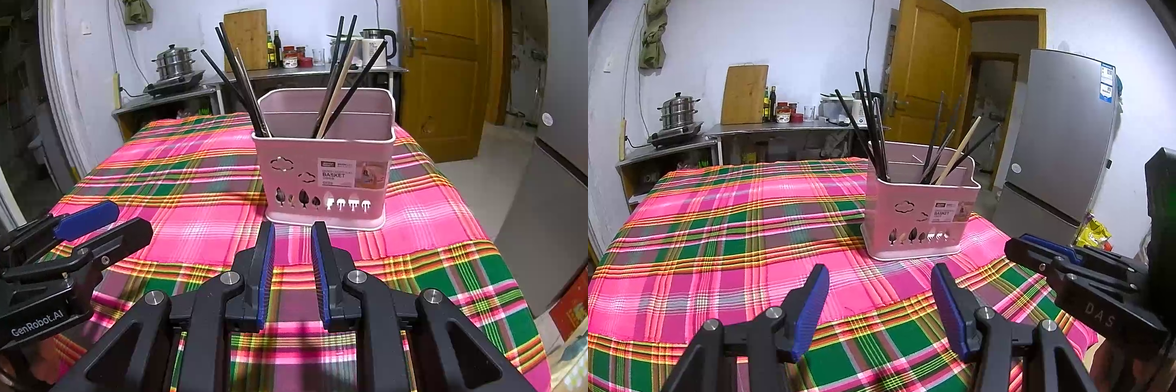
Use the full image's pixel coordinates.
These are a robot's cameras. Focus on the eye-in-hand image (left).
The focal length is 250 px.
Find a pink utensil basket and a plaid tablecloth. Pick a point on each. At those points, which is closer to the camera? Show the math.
Pink utensil basket: at (325, 171), depth ≈ 25.0 cm
Plaid tablecloth: at (195, 179), depth ≈ 40.5 cm
Comparison: 25.0 < 40.5
Closer: pink utensil basket
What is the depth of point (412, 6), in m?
1.16
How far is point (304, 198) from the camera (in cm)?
27.6
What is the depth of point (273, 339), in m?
0.17
